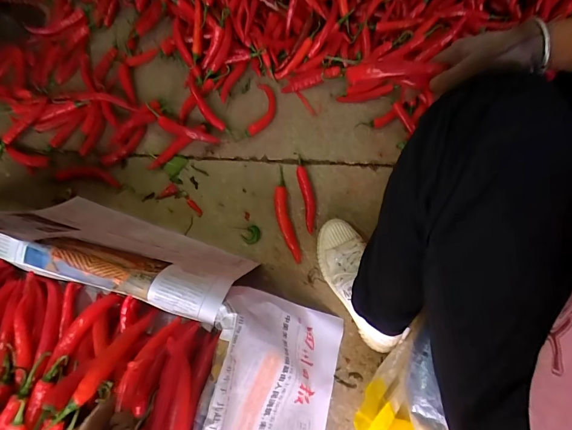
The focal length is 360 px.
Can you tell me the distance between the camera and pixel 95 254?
1.470 ft

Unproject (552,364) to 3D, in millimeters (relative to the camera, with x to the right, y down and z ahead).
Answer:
(169, 94, 225)

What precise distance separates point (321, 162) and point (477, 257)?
1.470ft

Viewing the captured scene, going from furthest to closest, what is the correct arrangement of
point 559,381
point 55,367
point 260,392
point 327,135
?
point 327,135 > point 260,392 > point 55,367 > point 559,381

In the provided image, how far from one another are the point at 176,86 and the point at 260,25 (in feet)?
0.738

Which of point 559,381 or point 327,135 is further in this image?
point 327,135

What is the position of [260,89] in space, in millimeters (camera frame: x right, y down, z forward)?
(-54, -271, 767)

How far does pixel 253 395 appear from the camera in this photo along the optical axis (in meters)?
0.473

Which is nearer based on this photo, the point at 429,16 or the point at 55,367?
the point at 55,367

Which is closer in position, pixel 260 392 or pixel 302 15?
pixel 260 392

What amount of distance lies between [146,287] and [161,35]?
57.6 cm

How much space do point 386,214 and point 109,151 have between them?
551 mm

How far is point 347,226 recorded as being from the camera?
0.638 m

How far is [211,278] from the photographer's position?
0.461 m

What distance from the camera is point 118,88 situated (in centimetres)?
72.8

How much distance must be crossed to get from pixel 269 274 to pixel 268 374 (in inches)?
7.29

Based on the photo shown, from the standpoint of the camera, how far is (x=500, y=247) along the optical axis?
1.010 ft

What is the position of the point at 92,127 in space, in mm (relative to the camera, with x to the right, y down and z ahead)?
(-379, -172, 698)

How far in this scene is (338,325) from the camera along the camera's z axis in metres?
0.607

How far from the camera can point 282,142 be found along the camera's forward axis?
72.9 centimetres

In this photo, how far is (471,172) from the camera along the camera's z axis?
0.970 feet

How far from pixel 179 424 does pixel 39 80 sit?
0.737 m

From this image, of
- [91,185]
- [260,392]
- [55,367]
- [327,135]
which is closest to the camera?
[55,367]
